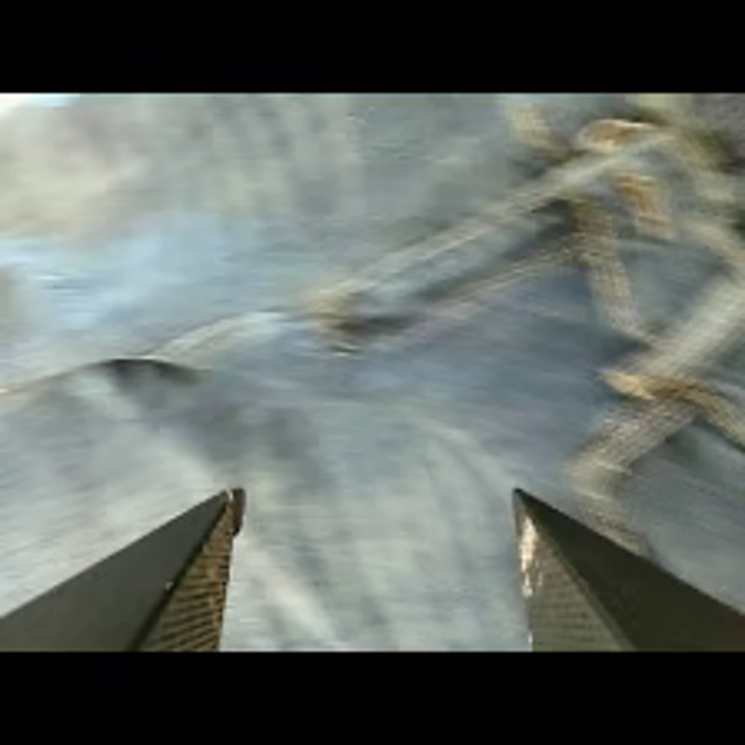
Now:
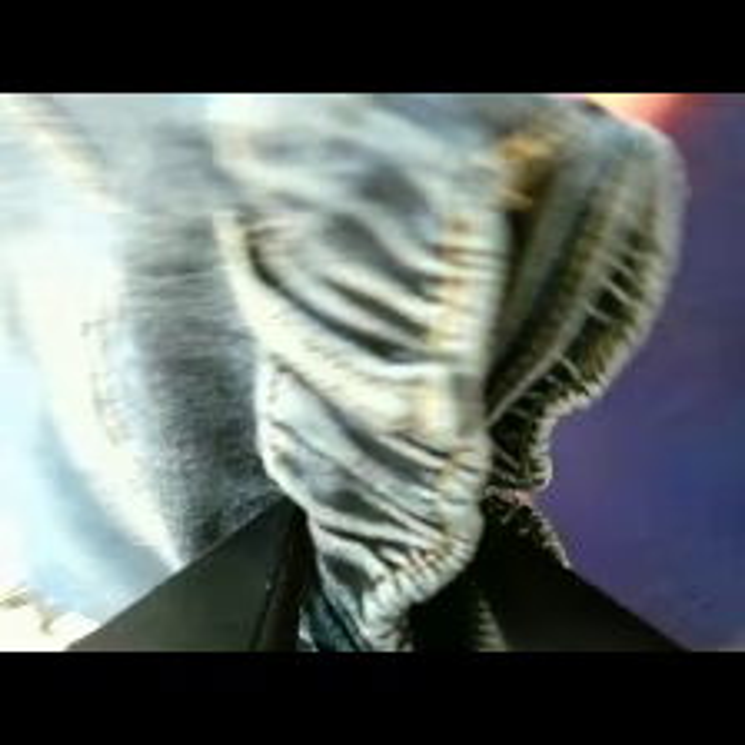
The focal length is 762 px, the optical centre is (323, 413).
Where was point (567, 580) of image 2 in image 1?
on the gripper
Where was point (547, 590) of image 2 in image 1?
on the gripper
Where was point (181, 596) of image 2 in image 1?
on the gripper
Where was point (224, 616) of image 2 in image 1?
on the gripper
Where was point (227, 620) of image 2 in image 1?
on the gripper
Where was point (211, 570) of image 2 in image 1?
on the gripper
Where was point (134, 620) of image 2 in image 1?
on the gripper
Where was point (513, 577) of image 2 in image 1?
on the gripper
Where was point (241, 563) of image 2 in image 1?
on the gripper
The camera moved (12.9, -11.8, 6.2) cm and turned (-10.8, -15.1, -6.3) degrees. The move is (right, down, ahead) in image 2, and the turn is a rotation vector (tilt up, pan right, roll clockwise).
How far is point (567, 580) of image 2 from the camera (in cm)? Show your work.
In image 1: it moves with the camera, so can't triangulate
Depth by eye ≈ 12.5 cm
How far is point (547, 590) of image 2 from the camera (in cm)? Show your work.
In image 1: it moves with the camera, so can't triangulate
Depth by eye ≈ 12.1 cm
